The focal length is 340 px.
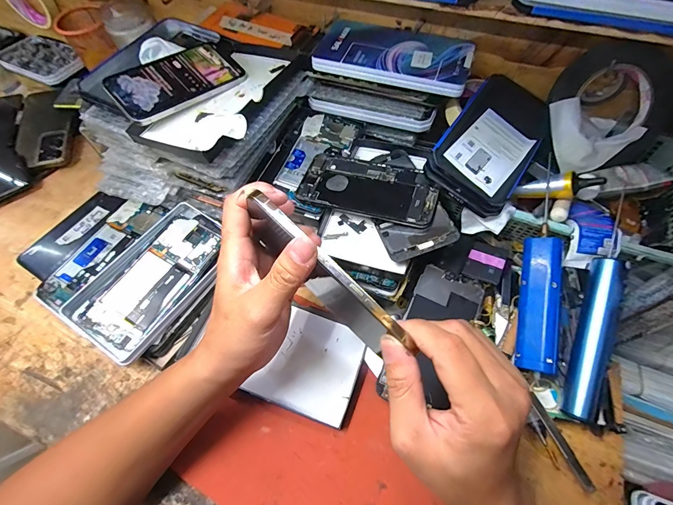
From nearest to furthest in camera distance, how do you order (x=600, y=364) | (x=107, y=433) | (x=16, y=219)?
(x=107, y=433)
(x=600, y=364)
(x=16, y=219)

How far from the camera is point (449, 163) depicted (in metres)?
0.36

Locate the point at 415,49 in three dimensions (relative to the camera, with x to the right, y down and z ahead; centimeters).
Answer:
(9.4, -24.0, 40.2)

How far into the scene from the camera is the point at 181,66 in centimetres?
39.4

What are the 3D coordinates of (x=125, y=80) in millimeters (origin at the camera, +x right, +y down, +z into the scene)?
(-229, -187, 368)

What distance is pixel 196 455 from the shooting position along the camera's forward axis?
0.32 m

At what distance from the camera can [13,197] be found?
1.593 ft

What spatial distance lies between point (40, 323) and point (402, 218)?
429 millimetres

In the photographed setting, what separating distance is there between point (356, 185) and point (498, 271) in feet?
0.62

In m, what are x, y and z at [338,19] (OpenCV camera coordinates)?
(0.003, -0.305, 0.444)

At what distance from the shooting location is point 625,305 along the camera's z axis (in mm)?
321

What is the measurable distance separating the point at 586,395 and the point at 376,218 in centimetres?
25.6

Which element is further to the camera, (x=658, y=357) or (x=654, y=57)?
(x=658, y=357)

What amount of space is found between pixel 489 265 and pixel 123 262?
16.59 inches

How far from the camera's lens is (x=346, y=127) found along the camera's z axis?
0.46 m

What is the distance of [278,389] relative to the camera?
1.106 ft

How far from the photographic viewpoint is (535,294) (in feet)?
1.10

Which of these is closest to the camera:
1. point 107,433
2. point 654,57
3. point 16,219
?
point 107,433

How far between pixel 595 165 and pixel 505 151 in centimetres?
10.6

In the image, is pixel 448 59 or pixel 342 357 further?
pixel 448 59

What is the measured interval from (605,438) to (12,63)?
1.04 metres

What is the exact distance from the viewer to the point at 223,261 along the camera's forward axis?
25.0 centimetres

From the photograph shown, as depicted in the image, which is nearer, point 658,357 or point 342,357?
point 342,357
